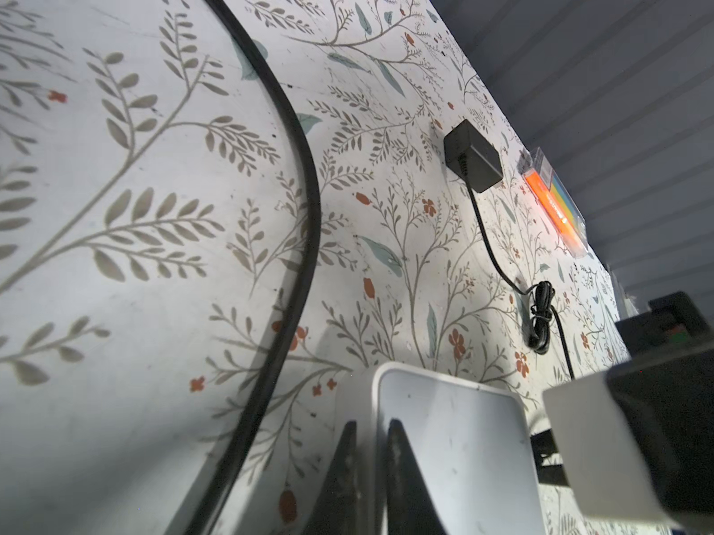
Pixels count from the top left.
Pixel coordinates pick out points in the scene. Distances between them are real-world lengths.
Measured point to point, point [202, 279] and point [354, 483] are 7 centimetres apart.
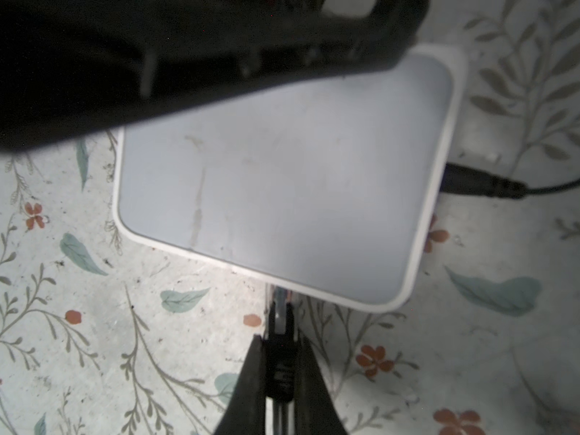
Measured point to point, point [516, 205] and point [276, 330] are 9 centimetres apart.
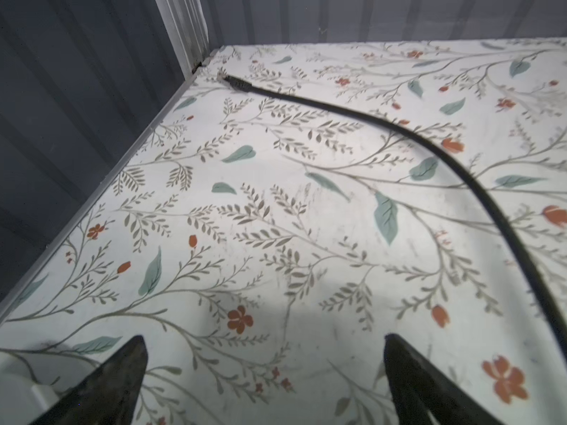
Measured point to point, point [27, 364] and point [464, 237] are 27 centimetres apart.
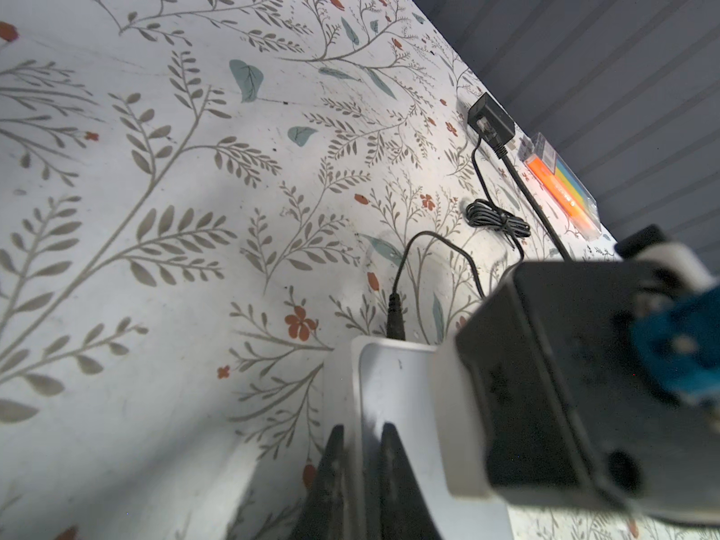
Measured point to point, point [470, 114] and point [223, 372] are 34 centimetres apart.
